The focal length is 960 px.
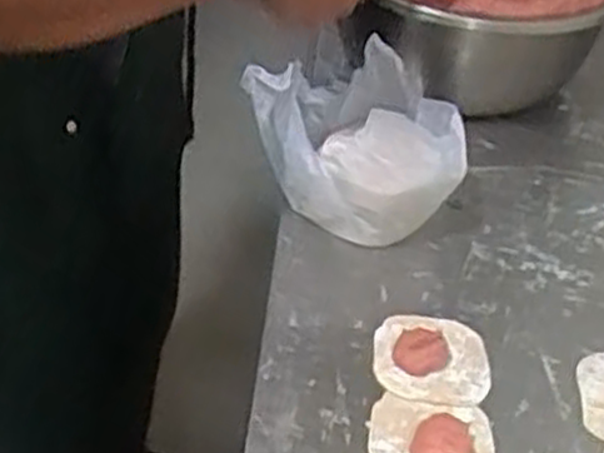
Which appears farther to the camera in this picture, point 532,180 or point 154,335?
point 154,335

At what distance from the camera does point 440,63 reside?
0.851m

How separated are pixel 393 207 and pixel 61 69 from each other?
0.845ft

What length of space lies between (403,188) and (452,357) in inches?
4.94

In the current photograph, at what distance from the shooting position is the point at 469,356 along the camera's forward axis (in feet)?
2.157

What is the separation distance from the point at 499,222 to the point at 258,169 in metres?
1.038

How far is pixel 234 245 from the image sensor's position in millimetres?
1931

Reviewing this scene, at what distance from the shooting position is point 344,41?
91.1 cm

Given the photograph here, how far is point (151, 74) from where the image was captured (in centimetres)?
102.8

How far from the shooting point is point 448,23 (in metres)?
0.785

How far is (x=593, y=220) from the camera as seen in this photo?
30.10 inches

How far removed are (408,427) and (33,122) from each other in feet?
1.189

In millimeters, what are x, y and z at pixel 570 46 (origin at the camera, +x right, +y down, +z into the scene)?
(216, -144, 771)

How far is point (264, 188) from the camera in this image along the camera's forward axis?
1.778 meters

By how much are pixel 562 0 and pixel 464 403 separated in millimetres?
348

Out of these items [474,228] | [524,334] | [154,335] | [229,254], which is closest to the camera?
[524,334]

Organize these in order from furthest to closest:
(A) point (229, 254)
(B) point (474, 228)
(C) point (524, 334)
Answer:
(A) point (229, 254) > (B) point (474, 228) > (C) point (524, 334)

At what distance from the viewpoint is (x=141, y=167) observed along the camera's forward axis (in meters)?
1.175

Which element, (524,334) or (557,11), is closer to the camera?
(524,334)

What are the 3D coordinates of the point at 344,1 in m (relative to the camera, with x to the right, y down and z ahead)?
(0.029, -0.151, 0.653)

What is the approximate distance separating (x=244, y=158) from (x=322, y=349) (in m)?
1.153

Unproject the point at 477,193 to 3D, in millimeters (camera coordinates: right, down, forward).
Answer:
(143, -27, 781)

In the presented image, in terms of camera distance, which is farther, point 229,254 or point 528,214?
point 229,254
